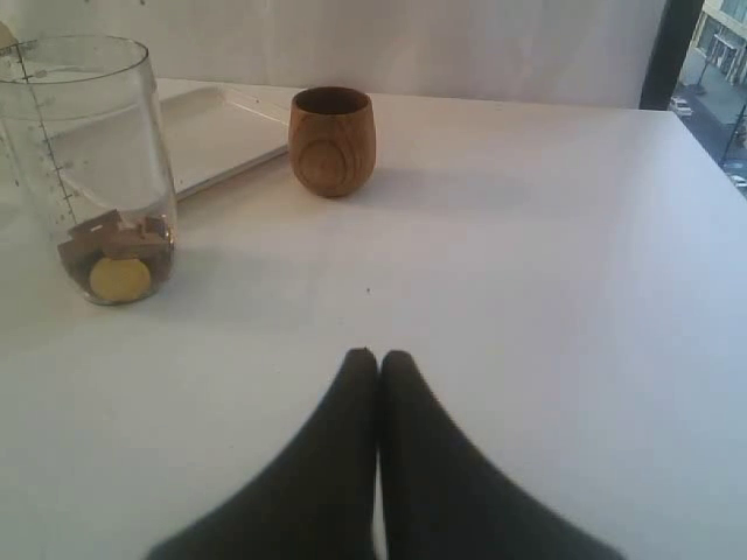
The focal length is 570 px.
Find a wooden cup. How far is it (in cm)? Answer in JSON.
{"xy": [333, 128], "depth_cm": 46.0}
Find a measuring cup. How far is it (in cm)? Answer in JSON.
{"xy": [78, 102], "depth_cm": 29.3}
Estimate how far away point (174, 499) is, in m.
0.27
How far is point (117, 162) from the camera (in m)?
0.32
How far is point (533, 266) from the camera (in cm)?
42.1
